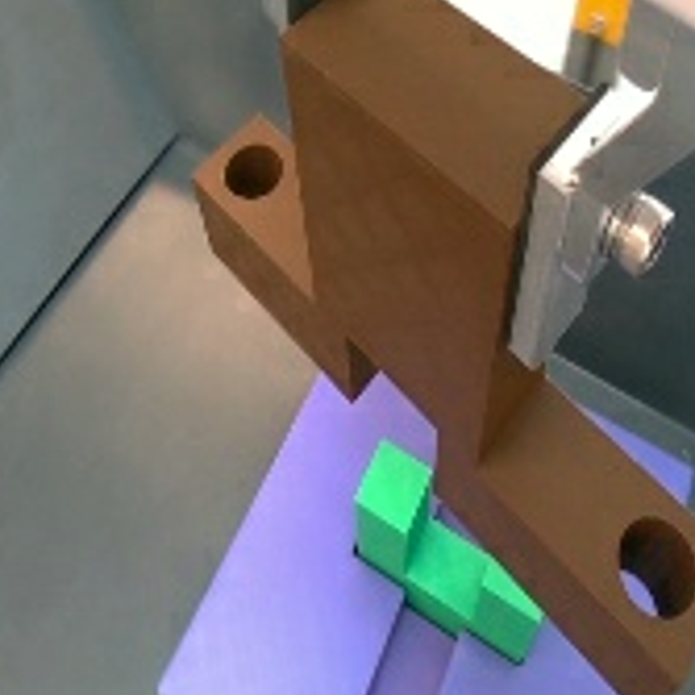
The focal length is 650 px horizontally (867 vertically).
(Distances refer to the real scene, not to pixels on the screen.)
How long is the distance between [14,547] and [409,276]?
0.392 meters

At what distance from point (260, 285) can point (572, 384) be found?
0.321m

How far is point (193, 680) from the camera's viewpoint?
347 mm

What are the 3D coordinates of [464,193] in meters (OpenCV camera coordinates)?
(0.021, -0.021, 0.114)

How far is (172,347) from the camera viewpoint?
50.0 cm

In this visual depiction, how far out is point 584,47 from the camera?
0.429 metres

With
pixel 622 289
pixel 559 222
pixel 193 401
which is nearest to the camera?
pixel 559 222

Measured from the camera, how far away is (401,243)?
139mm

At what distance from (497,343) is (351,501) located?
0.265 m

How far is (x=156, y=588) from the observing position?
1.388ft

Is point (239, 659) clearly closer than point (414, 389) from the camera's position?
No

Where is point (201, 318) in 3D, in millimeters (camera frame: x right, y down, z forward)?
(-112, -17, 511)

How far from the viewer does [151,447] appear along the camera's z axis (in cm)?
46.6

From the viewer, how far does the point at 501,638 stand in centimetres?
33.0

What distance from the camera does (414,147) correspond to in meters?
0.120

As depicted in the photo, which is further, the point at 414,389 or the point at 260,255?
the point at 260,255

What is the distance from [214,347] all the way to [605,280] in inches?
11.33

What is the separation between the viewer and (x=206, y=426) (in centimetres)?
47.1

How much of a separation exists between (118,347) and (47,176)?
0.117m

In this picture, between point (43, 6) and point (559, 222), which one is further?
point (43, 6)

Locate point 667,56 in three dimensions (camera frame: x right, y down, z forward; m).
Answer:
(0.045, -0.031, 0.088)

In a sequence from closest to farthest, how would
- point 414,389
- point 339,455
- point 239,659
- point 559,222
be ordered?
point 559,222 < point 414,389 < point 239,659 < point 339,455

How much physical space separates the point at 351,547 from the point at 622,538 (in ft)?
0.726
